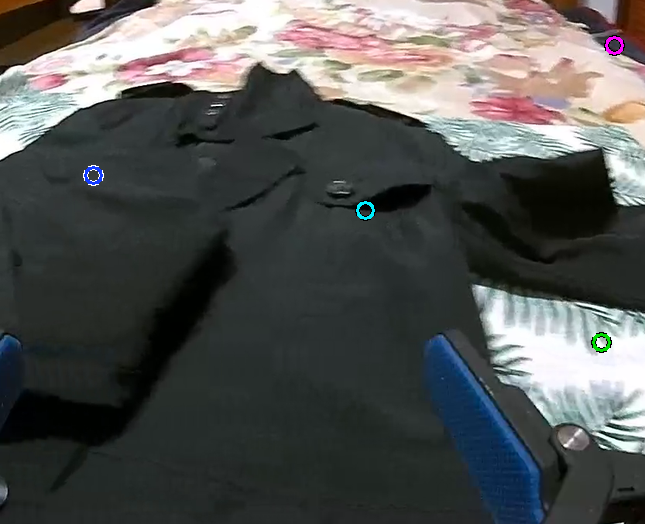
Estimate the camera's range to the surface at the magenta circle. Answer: 90.8 cm
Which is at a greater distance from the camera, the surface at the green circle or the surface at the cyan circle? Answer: the surface at the cyan circle
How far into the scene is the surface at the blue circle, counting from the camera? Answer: 35.6 cm
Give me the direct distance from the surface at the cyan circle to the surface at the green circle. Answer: 18.6 cm
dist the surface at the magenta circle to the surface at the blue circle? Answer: 115.2 cm
